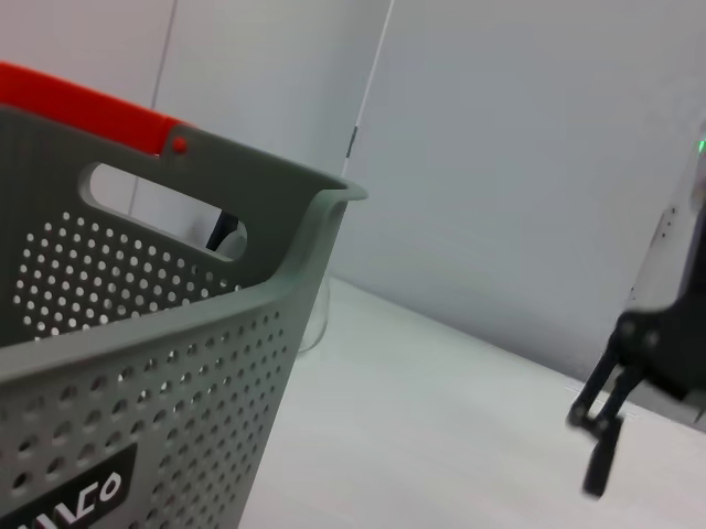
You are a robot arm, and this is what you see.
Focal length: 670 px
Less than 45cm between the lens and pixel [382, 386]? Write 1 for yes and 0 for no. 0
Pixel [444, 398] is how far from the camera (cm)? 61.0cm
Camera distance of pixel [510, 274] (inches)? 33.0in
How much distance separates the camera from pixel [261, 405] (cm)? 29.6cm
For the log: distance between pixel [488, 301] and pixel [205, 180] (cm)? 55.8cm
